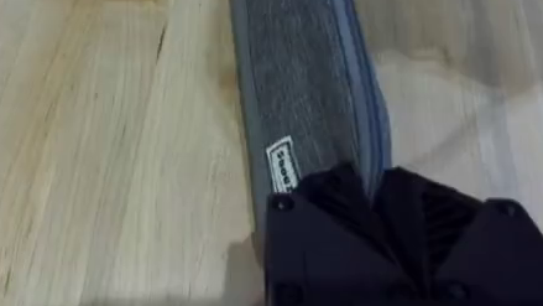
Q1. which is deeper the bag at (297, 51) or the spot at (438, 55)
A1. The spot at (438, 55) is farther.

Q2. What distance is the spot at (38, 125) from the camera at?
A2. Around 27.8 cm.

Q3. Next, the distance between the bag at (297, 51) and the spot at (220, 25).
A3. roughly 12.1 cm

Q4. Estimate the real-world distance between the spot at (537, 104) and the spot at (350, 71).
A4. About 20.8 cm.

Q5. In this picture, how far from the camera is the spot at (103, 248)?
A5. 25.5 cm, roughly.

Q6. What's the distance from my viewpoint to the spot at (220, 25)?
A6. Approximately 32.5 cm.

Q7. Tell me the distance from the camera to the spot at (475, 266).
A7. 14.3 cm from the camera.

